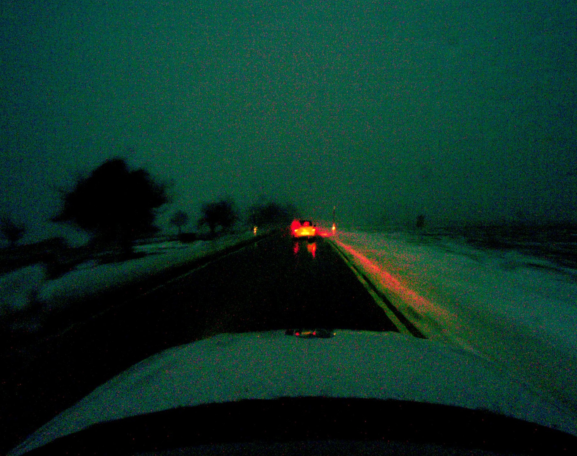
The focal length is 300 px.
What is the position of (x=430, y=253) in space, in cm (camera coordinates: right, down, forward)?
(597, 105, 1226)

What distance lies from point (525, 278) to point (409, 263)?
3085mm

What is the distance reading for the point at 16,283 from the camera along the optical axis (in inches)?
368

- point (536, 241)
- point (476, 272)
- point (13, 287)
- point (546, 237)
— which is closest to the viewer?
point (476, 272)

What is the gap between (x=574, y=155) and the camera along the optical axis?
8227mm

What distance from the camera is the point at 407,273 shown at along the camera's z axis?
24.6ft

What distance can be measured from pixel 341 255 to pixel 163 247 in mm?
13630

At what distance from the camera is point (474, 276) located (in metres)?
7.29

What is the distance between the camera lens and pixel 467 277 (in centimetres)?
727

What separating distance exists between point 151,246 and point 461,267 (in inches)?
798

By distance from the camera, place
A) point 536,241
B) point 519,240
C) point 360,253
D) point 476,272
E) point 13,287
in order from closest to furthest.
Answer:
point 476,272 → point 13,287 → point 360,253 → point 536,241 → point 519,240

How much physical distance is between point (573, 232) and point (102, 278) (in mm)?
30931

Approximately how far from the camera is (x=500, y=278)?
279 inches

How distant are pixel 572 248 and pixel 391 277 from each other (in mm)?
11373

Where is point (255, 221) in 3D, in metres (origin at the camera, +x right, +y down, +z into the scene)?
(-2.74, -0.56, 25.88)

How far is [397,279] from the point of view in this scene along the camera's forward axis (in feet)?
22.8

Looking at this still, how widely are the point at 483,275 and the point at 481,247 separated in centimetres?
744

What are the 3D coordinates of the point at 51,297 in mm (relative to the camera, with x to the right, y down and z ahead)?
(-4403, 1264, 5933)

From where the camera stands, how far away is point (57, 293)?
6.83m

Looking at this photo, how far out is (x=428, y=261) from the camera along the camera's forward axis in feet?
32.5

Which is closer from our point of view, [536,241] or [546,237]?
[536,241]

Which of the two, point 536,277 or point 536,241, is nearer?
point 536,277

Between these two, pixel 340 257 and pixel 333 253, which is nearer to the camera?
pixel 340 257
